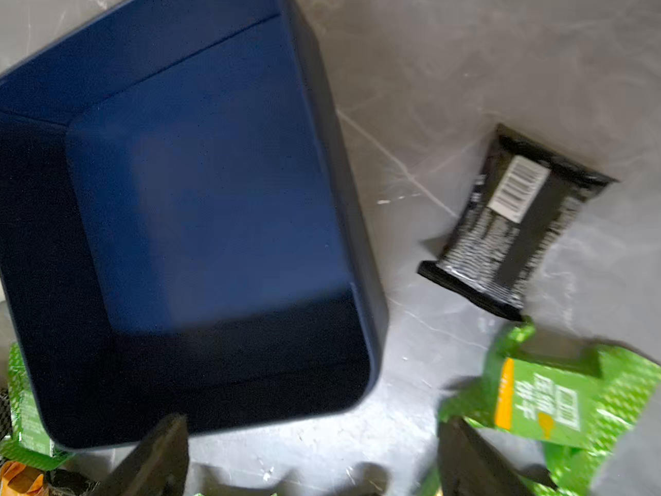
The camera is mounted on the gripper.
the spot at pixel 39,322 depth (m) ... 0.186
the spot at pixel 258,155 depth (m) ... 0.199
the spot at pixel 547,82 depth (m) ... 0.173
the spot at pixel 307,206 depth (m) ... 0.196
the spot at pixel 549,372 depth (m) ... 0.170
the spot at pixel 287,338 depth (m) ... 0.207
